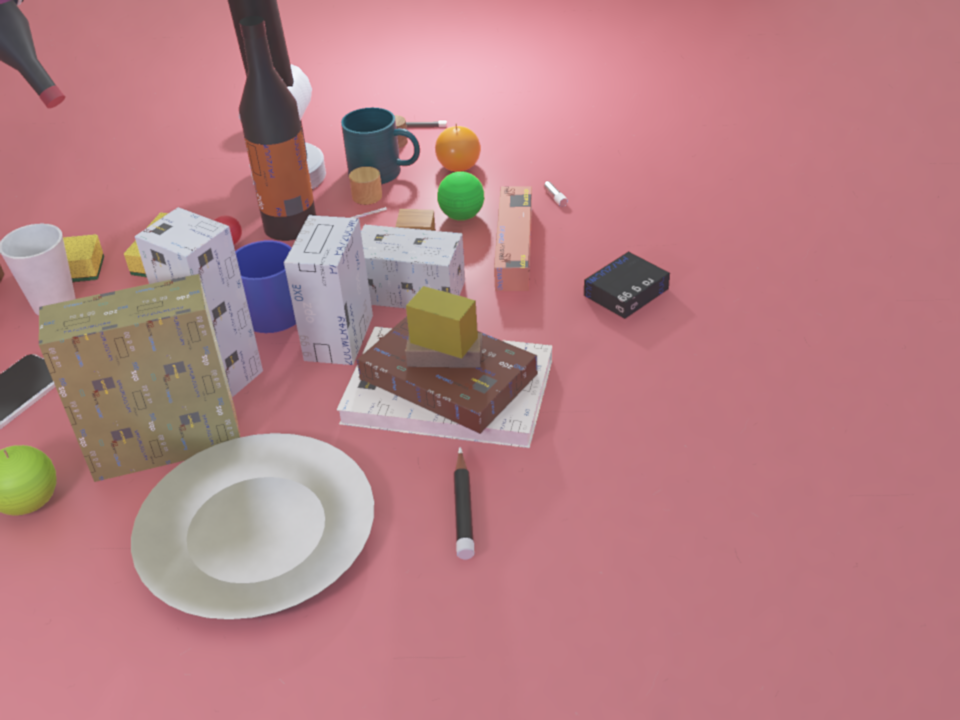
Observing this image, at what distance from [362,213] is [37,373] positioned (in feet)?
1.62

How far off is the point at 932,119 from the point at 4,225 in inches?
55.08

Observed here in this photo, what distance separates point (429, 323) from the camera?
3.842 feet

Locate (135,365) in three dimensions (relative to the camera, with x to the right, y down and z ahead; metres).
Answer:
(-0.346, 0.006, 1.095)

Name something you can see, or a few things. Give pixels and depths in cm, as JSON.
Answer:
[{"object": "ball", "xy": [460, 196], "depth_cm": 147.9}, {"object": "box", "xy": [329, 289], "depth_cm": 122.9}]

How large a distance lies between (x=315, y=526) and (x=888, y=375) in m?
0.67

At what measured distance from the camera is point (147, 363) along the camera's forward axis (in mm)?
1098

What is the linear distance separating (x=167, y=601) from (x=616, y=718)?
430 mm

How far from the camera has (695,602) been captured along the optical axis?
102.0 cm

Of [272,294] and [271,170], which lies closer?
[272,294]

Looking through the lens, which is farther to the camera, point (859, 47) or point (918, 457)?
point (859, 47)

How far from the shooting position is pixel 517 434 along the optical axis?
1175 mm

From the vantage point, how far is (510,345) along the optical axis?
1233 millimetres

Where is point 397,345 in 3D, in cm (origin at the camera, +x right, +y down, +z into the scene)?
(-9.4, -1.7, 124.2)

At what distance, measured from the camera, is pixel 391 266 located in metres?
1.34

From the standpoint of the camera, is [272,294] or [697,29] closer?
[272,294]

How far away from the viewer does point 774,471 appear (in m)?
1.14

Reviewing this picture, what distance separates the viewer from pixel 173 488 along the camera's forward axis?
1.14 metres
